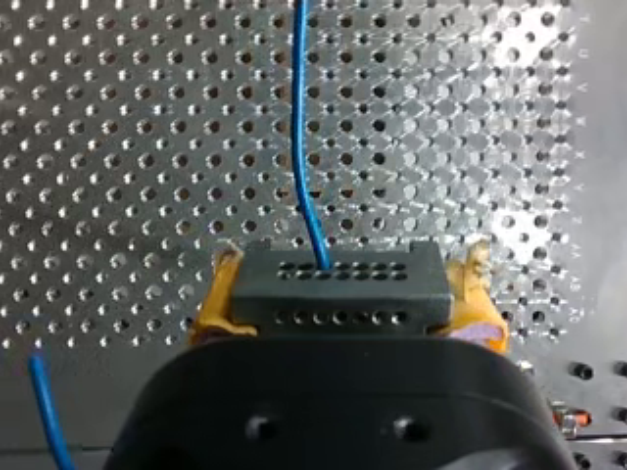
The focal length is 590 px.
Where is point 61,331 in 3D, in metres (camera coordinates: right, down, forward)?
(-0.155, 0.060, 0.370)

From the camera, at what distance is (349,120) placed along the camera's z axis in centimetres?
35.5

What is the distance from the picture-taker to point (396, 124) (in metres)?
0.354

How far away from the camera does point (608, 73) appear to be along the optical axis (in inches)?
13.75

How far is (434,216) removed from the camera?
1.178 feet

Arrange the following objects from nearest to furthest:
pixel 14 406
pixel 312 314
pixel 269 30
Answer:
pixel 312 314 → pixel 269 30 → pixel 14 406

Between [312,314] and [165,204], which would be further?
[165,204]

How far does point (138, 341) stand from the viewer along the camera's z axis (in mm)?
373

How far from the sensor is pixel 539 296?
36.3 cm

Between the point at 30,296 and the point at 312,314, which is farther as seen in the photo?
the point at 30,296

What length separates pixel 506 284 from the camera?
363 mm

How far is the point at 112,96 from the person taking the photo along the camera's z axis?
0.359 metres

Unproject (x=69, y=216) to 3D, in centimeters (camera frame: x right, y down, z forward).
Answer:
(-14.7, -1.1, 36.4)

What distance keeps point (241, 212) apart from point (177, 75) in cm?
8.9

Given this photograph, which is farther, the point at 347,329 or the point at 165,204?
the point at 165,204

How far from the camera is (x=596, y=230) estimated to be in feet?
1.176

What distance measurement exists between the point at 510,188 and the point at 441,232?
0.050 m

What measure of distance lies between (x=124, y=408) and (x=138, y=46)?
0.222 metres

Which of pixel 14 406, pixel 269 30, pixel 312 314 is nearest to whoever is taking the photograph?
pixel 312 314

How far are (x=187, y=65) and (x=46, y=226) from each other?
5.09 inches

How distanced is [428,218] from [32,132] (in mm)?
243

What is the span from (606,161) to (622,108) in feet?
0.108

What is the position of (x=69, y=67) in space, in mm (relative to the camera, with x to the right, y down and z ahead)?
(-143, -98, 355)
